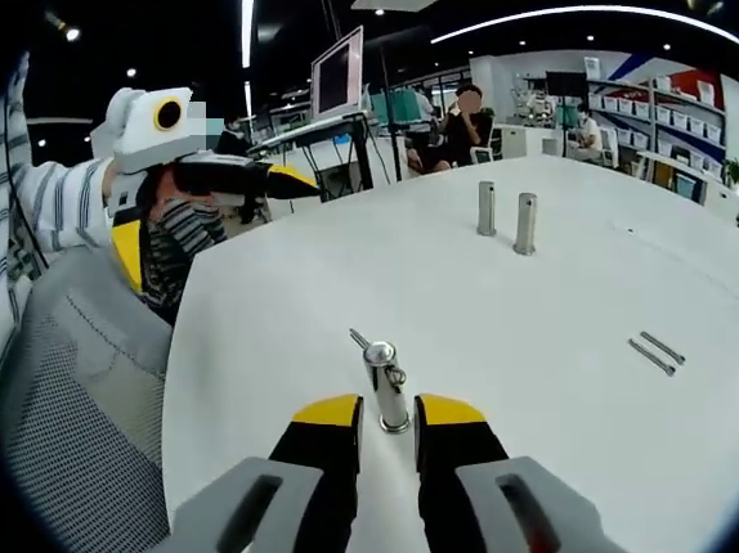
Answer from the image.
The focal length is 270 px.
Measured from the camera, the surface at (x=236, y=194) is 0.211 meters away.
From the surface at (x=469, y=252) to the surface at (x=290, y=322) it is 0.199 meters.
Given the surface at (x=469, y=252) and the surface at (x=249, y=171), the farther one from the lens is the surface at (x=469, y=252).
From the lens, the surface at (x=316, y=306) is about 0.250 meters away.
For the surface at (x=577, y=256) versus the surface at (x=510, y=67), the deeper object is the surface at (x=510, y=67).
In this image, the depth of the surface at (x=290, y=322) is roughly 0.237 meters.
